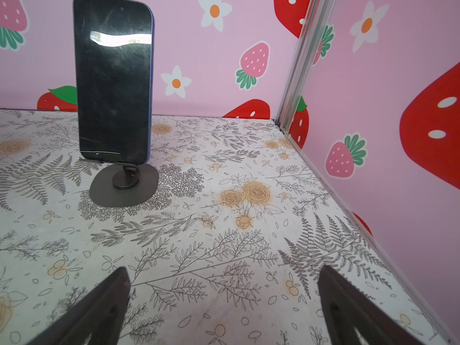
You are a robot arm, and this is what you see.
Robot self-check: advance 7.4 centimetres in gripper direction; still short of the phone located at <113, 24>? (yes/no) yes
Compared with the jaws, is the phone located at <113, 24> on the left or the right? left
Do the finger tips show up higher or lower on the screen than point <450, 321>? higher
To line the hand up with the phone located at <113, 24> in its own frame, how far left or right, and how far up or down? left 10.0 centimetres; up 11.8 centimetres
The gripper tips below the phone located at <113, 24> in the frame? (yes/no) yes
